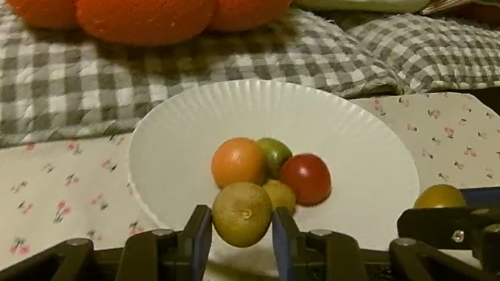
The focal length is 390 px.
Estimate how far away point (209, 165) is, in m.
0.297
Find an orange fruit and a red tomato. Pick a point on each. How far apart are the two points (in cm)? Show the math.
Orange fruit: at (238, 162), depth ≈ 26.6 cm
Red tomato: at (306, 179), depth ≈ 27.2 cm
Difference across the image ≈ 5.0 cm
Depth difference = 27.2 - 26.6 = 0.6 cm
Total distance = √(difference across the image² + depth difference²) = √(5.0² + 0.6²) = 5.0 cm
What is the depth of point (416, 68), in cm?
46.2
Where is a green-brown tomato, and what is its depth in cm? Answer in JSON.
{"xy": [437, 197], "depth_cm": 16.2}
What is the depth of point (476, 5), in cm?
60.6
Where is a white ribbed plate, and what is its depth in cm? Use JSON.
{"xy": [195, 133], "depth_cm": 31.2}
